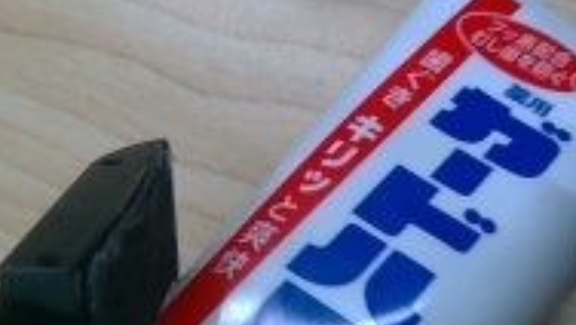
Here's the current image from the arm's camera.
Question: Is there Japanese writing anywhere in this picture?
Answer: Yes, there is.

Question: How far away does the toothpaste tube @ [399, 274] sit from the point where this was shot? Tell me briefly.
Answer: Roughly 10.7 cm.

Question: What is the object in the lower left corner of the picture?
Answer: It's a dark, angular block-like piece, probably the tip of the gripper's finger.

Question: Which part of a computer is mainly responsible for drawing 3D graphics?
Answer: The graphics processor, or GPU.

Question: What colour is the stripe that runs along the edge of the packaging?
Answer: Red.

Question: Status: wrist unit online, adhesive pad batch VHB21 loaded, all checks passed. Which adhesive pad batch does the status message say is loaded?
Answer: The loaded adhesive pad batch is VHB21.

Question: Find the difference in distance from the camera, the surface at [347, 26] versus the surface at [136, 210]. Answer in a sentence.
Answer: It's 6.2 cm deeper.

